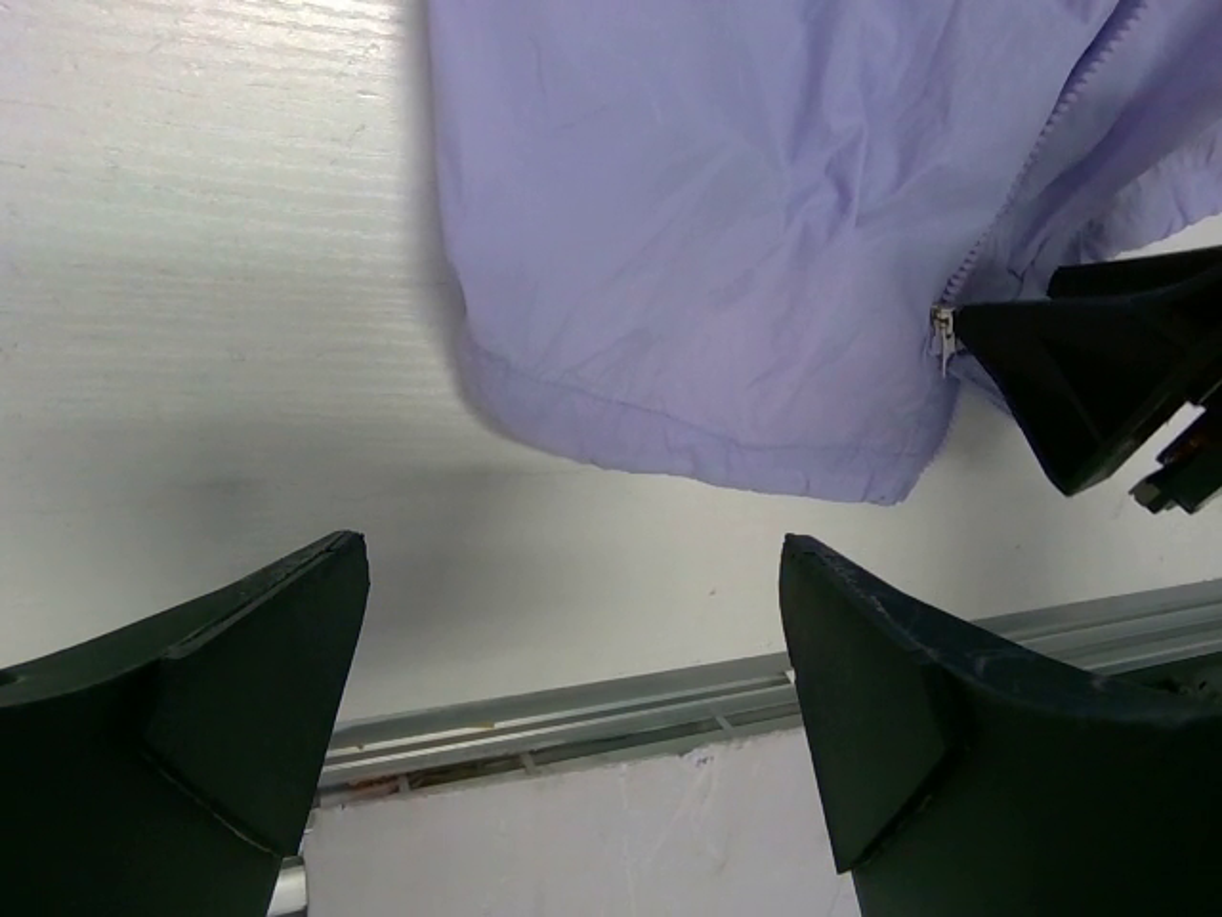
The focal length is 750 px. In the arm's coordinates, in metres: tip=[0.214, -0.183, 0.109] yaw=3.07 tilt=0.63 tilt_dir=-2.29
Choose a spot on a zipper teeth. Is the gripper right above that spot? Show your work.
Zipper teeth: pixel (1075, 86)
Spot straight below the gripper: (455, 408)
Gap right in the image ≈ 0.218 m
Gap up in the image ≈ 0.093 m
Image right, in the arm's axes = (cos(yaw), sin(yaw)) = (cos(3.07), sin(3.07)) = (-0.997, 0.072)
Image up, in the arm's axes = (-sin(yaw), cos(yaw)) = (-0.072, -0.997)
Move = gap right * image right + gap up * image up = 0.218 * (-0.997, 0.072) + 0.093 * (-0.072, -0.997) = (-0.224, -0.077) m
New position = tip + move = (0.214, -0.183) + (-0.224, -0.077) = (-0.010, -0.260) m
Distance to move = sqrt((-0.224)^2 + (-0.077)^2) = 0.237 m
Lined up (within 0.02 m)? 0.237 >= 0.02, so no
